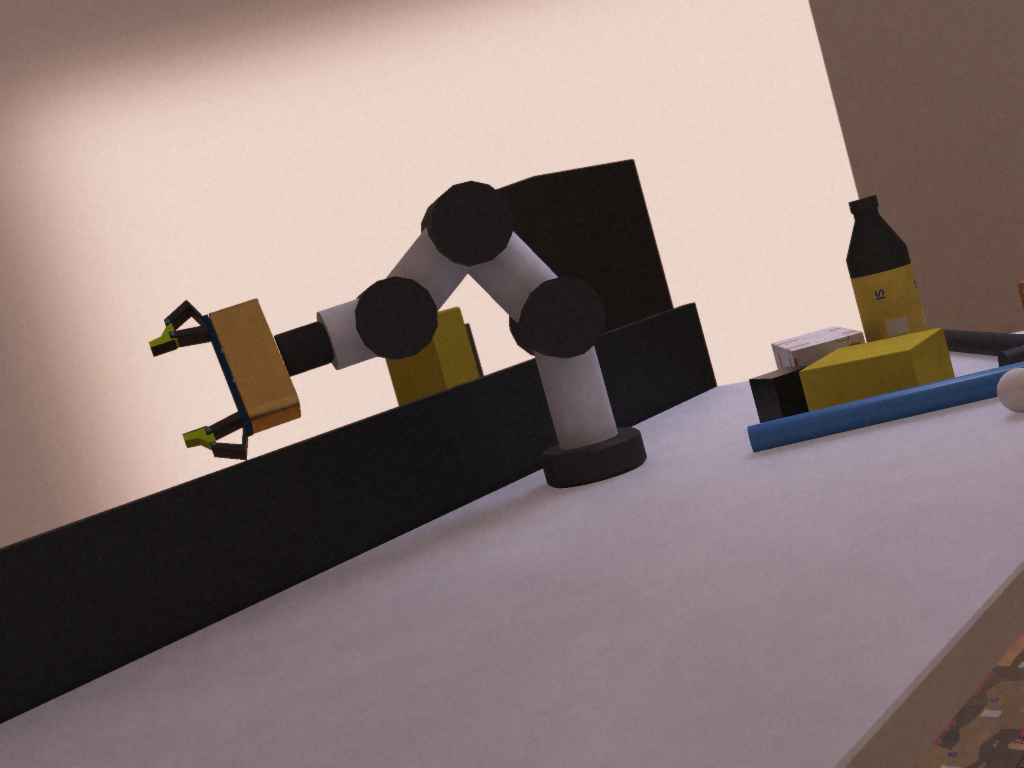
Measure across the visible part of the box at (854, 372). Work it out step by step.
True size ≈ 15.1 cm
Opposite edges: (802, 385), (947, 351)
Size in pixels = √((947 − 802)² + (385 − 351)²) = 149 px
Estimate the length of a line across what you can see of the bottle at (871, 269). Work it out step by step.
True size ≈ 6.2 cm
Opposite edges: (850, 275), (909, 260)
Size in pixels = √((909 − 850)² + (275 − 260)²) = 61 px
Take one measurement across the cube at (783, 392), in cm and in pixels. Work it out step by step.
True size ≈ 5.2 cm
Opposite edges: (754, 399), (802, 388)
Size in pixels = √((802 − 754)² + (399 − 388)²) = 49 px
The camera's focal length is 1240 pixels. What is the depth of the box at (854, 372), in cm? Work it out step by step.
Depth = focal length × true size ÷ size in pixels = 1240 × 15.1 ÷ 149 = 125.7 cm
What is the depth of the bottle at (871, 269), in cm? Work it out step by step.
Depth = focal length × true size ÷ size in pixels = 1240 × 6.2 ÷ 61 = 126.0 cm
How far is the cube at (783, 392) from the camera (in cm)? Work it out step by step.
Depth = focal length × true size ÷ size in pixels = 1240 × 5.2 ÷ 49 = 131.6 cm
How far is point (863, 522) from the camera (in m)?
0.80
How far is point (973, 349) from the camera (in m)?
1.34
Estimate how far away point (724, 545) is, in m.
0.84
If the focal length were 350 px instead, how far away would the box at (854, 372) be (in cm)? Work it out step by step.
Depth = focal length × true size ÷ size in pixels = 350 × 15.1 ÷ 149 = 35.5 cm
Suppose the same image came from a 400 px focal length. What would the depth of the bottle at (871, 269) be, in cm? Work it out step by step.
Depth = focal length × true size ÷ size in pixels = 400 × 6.2 ÷ 61 = 40.7 cm
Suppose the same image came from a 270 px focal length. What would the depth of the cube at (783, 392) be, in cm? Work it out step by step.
Depth = focal length × true size ÷ size in pixels = 270 × 5.2 ÷ 49 = 28.7 cm
